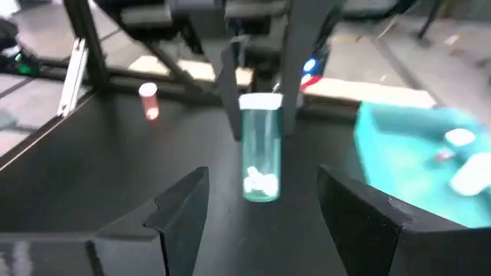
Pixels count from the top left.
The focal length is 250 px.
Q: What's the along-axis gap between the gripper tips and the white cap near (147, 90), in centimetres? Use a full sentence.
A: Depth-wise, along the approach, the white cap near (147, 90) lies in front of the fingers by 35.6 centimetres.
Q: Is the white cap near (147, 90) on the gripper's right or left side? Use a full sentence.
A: For alignment with the white cap near (147, 90), the direction of travel is left.
